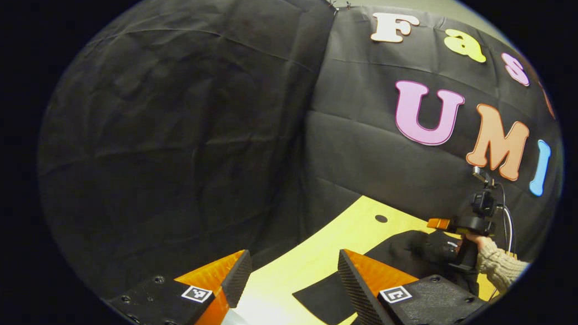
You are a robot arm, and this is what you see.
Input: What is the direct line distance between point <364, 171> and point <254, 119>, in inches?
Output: About 21.7 inches
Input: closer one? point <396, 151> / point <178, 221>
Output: Point <178, 221>
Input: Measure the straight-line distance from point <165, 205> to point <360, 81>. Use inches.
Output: About 38.2 inches
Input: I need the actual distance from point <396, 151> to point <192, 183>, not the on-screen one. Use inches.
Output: About 31.3 inches
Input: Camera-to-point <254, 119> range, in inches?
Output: About 23.4 inches
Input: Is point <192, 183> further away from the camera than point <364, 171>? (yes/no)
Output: No
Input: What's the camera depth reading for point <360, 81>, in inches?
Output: About 28.4 inches
